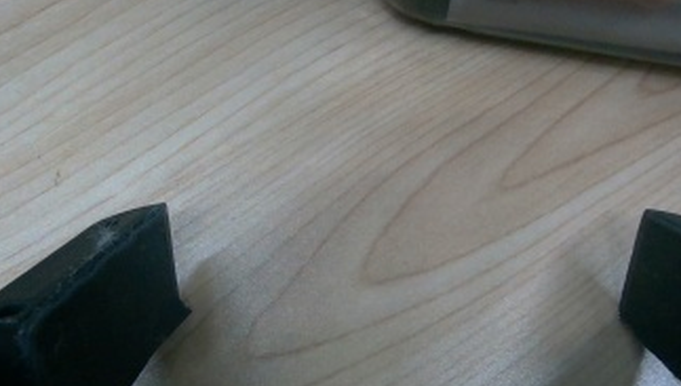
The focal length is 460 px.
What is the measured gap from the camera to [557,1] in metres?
0.11

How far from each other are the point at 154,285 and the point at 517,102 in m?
0.10

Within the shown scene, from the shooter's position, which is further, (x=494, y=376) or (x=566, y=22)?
(x=566, y=22)

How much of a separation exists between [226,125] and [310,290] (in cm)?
4.9

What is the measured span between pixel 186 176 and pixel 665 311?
0.10 m

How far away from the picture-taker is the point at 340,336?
9.5cm

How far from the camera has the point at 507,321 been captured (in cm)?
9.5

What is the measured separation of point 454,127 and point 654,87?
0.06 metres

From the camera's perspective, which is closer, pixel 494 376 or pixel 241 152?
pixel 494 376

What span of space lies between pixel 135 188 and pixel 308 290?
4.9cm

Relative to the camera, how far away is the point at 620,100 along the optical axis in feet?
0.39

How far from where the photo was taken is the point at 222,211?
10.8 centimetres

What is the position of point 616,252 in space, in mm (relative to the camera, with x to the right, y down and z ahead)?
(63, 13, 101)

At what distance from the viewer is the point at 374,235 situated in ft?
0.34

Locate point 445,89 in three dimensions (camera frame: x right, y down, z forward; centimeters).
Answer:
(2.8, -2.7, 12.2)

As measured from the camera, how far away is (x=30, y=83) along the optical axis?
0.416 feet

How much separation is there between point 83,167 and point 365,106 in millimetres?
72

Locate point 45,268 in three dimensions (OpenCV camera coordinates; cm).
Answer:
(-4.1, 1.1, 6.4)

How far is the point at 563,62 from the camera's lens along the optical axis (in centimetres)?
12.5

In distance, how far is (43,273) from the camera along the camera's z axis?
0.06m
